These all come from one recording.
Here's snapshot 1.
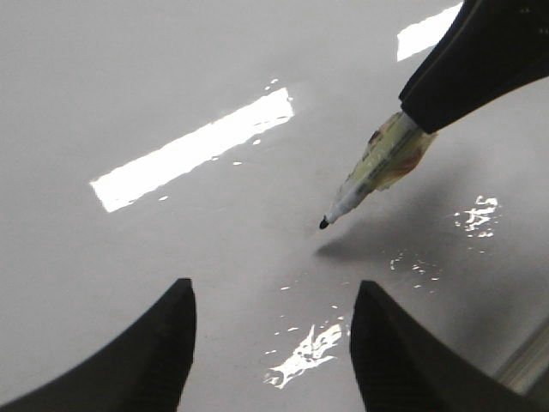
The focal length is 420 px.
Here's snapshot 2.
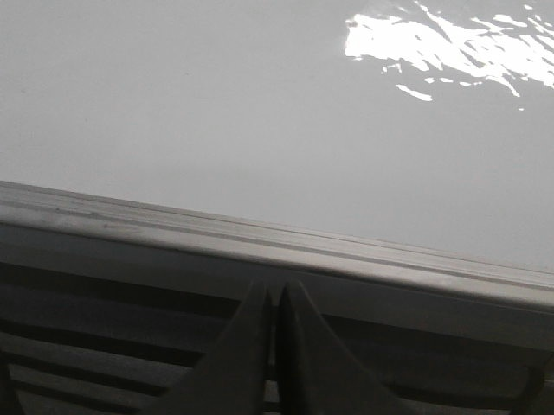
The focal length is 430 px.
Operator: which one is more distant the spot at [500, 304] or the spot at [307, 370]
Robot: The spot at [500, 304]
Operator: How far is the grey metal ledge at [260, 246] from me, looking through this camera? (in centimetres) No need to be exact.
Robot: 20 cm
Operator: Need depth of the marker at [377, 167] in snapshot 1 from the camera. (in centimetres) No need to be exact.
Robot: 23 cm
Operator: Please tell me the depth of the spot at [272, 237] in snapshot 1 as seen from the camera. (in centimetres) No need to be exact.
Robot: 27 cm
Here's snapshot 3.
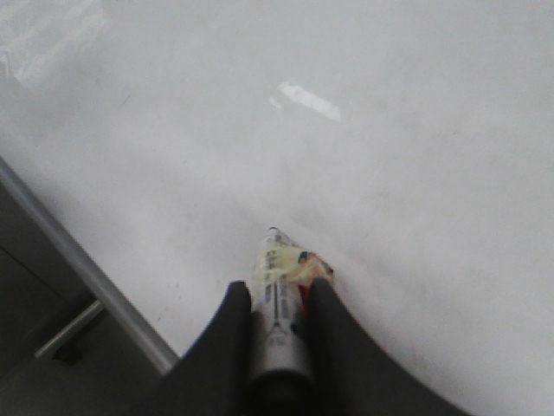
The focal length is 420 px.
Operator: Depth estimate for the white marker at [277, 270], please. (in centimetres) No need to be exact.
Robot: 13 cm
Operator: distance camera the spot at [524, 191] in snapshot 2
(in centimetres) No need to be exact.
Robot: 22 cm
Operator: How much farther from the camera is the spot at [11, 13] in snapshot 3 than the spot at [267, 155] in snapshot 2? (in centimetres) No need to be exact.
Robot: 17 cm
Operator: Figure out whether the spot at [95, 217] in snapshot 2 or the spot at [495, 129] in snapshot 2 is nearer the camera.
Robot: The spot at [95, 217] in snapshot 2
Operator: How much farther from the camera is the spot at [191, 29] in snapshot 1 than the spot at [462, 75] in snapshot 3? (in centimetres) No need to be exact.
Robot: 14 cm
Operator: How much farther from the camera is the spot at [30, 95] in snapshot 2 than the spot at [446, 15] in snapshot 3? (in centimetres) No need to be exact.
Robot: 4 cm
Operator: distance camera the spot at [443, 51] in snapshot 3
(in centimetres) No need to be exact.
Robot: 18 cm
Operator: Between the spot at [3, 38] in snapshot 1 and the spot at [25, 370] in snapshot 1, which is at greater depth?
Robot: The spot at [3, 38] in snapshot 1
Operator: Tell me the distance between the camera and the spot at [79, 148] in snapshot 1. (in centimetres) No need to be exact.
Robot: 26 cm
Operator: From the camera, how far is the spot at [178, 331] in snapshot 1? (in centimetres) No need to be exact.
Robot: 10 cm
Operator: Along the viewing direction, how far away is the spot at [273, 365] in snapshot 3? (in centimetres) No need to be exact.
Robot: 9 cm
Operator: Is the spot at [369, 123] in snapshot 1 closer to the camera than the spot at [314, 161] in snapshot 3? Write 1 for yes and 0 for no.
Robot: 0
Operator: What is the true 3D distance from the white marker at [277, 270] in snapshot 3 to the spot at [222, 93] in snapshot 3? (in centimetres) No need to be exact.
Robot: 15 cm
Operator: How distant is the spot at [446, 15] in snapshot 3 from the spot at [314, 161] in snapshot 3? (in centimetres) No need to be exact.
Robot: 9 cm
